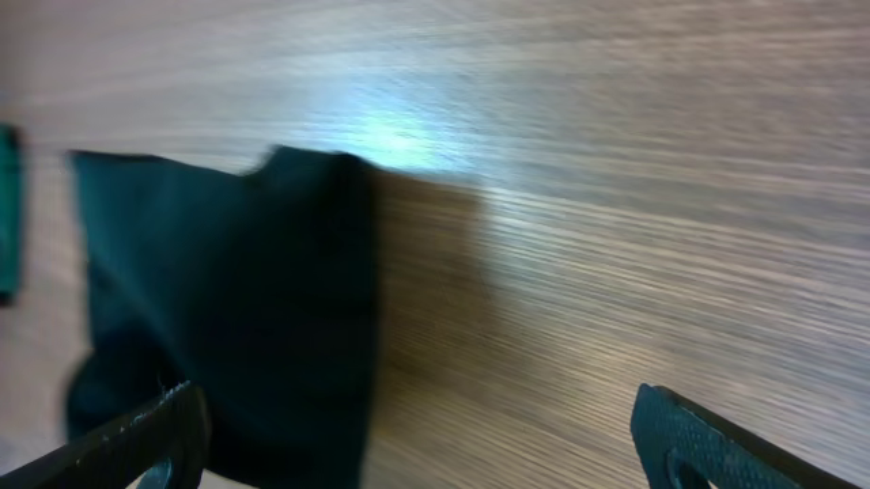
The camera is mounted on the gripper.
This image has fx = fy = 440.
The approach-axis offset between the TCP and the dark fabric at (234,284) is 8 centimetres.
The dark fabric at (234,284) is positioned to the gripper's left.
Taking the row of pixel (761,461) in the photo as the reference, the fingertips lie above it.
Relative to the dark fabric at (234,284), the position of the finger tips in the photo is lower.
